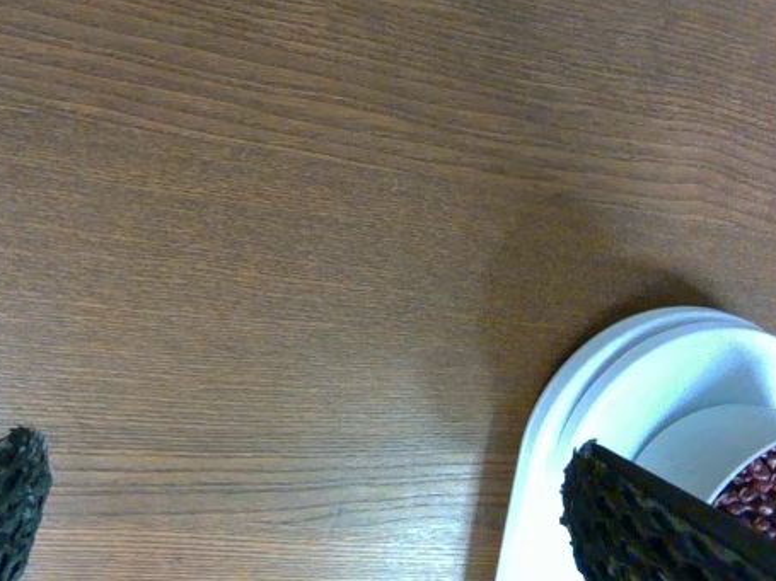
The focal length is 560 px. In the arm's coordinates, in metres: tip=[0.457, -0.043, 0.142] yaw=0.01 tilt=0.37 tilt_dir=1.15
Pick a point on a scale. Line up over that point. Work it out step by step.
Scale: pixel (572, 413)
Going straight down, the gripper lands at: (260, 310)
Offset right in the picture ≈ 0.135 m
Offset up in the picture ≈ -0.043 m
Picture right, in the arm's axes = (cos(yaw), sin(yaw)) = (cos(0.01), sin(0.01)) = (1.000, 0.010)
Picture up, in the arm's axes = (-sin(yaw), cos(yaw)) = (-0.010, 1.000)
Move = offset right × picture right + offset up × picture up = 0.135 × (1.000, 0.010) + (-0.043) × (-0.010, 1.000) = (0.135, -0.042) m
Goal = tip + move = (0.457, -0.043) + (0.135, -0.042) = (0.592, -0.085) m
Length of the move = √(0.135² + (-0.042)²) = 0.141 m
Lined up before the move (within 0.02 m)? 0.141 ≥ 0.02, so no
